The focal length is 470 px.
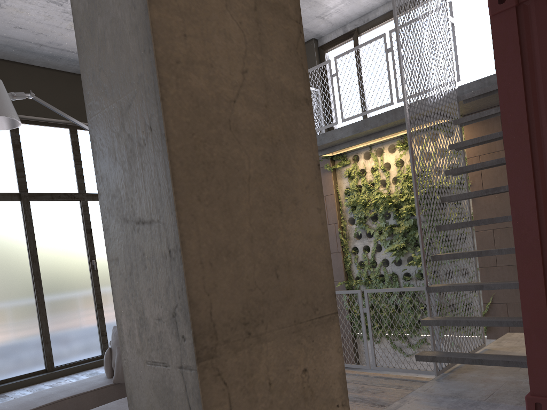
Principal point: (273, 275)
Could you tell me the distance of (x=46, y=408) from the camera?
429 cm

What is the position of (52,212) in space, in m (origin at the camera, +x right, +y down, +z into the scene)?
(-3.74, -1.07, 7.93)

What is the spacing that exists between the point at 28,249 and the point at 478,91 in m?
6.90

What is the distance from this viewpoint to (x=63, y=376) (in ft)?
25.2

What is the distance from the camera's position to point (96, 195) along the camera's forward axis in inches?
334

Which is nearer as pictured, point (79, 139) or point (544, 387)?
point (544, 387)

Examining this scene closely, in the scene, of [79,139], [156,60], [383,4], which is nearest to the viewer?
[156,60]

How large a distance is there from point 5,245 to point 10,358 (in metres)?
1.77

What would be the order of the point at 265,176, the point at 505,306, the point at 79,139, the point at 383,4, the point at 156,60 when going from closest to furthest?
the point at 156,60 → the point at 265,176 → the point at 505,306 → the point at 383,4 → the point at 79,139

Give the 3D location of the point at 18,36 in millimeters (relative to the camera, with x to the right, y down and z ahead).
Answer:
(-3663, -3442, 6728)

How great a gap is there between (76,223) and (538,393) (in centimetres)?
745

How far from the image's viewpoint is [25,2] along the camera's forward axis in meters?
5.96

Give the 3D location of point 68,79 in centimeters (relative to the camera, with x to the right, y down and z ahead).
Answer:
(-353, -337, 807)

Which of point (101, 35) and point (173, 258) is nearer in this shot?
point (173, 258)

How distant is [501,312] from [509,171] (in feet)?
11.9

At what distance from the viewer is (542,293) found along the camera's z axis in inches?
126

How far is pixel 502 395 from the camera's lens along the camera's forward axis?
3985 mm

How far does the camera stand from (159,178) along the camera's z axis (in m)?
1.03

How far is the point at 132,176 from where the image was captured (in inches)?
43.4

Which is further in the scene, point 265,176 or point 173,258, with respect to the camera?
point 265,176

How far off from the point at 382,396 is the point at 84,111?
23.0 ft

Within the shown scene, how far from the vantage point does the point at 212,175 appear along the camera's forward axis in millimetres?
1077

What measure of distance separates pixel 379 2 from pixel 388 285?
4349 mm
